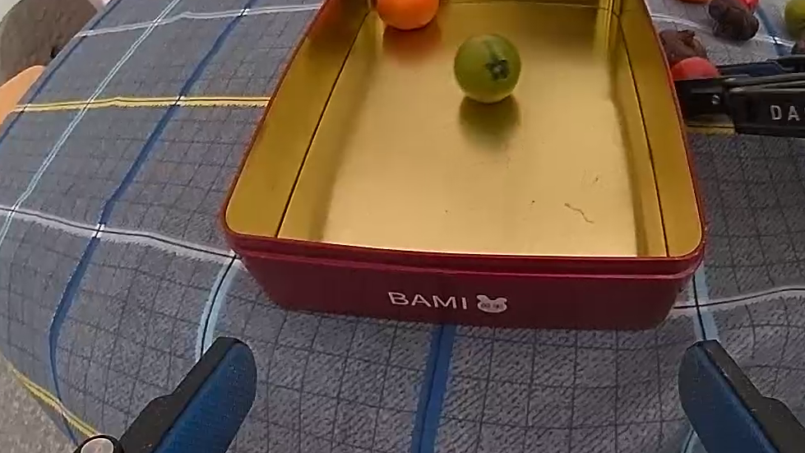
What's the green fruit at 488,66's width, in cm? 3.4 cm.
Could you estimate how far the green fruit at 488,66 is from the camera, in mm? 251 mm.
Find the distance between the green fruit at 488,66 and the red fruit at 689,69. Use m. 0.109 m.
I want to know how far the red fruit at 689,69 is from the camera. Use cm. 24.6 cm.
